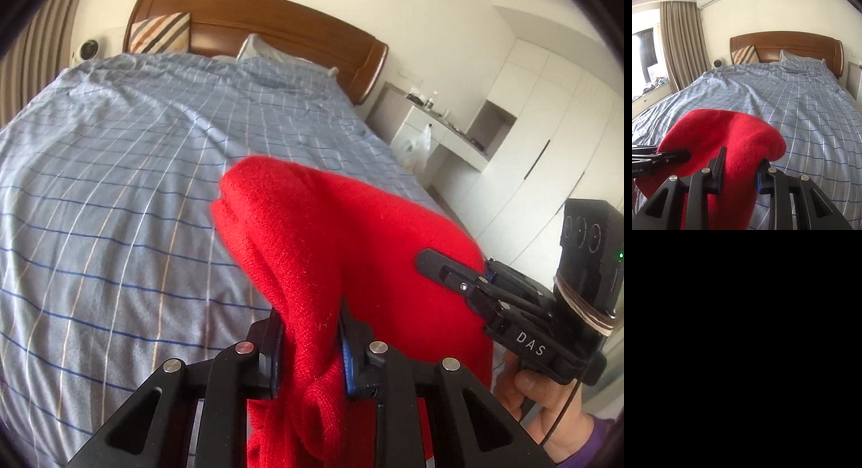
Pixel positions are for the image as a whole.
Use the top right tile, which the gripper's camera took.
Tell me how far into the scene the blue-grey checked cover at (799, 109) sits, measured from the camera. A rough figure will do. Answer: 16 inches.
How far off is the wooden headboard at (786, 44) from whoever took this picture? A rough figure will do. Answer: 48 inches.
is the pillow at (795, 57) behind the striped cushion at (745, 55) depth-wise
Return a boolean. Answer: False
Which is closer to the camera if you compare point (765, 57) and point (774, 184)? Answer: Point (774, 184).
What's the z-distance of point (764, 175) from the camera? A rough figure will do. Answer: 3 inches.
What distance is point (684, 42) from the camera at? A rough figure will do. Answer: 58 inches.
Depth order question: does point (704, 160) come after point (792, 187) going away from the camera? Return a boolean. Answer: True
